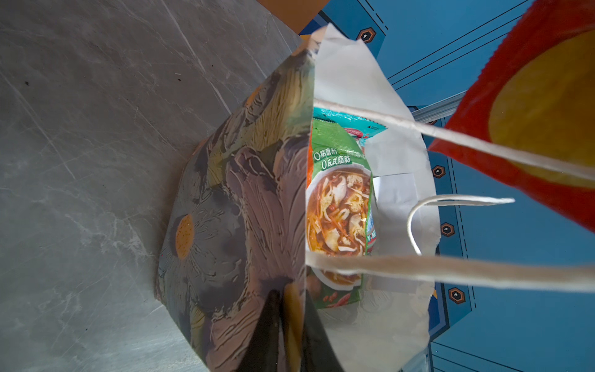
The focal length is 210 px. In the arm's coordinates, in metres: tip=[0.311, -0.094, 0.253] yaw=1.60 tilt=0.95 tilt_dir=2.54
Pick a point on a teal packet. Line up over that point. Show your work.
Teal packet: at (354, 124)
Going straight down, the gripper lands at: (170, 261)
Error right in the picture ≈ 0.088 m
Error up in the picture ≈ 0.119 m
Picture right, in the arm's axes = (cos(yaw), sin(yaw)) = (cos(1.60), sin(1.60)) = (-0.029, 1.000)
Picture up, in the arm's axes = (-sin(yaw), cos(yaw)) = (-1.000, -0.029)
Move = error right × picture right + error up × picture up = 0.088 × (-0.029, 1.000) + 0.119 × (-1.000, -0.029) = (-0.122, 0.085) m
New position = tip + move = (0.311, -0.094) + (-0.122, 0.085) = (0.189, -0.009) m
Length of the move = √((-0.122)² + 0.085²) = 0.149 m
Lined up to begin with (within 0.02 m)? 0.149 ≥ 0.02, so no
